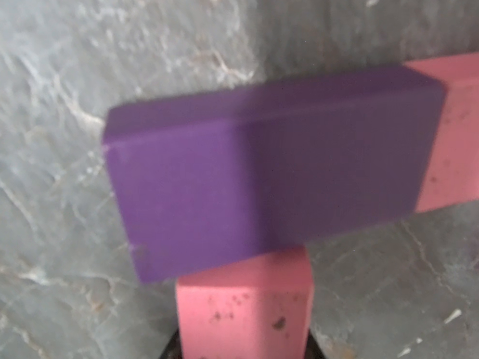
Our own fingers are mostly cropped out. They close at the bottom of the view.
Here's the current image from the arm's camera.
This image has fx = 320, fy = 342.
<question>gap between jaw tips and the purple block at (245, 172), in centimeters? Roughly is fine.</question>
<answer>6 centimeters</answer>
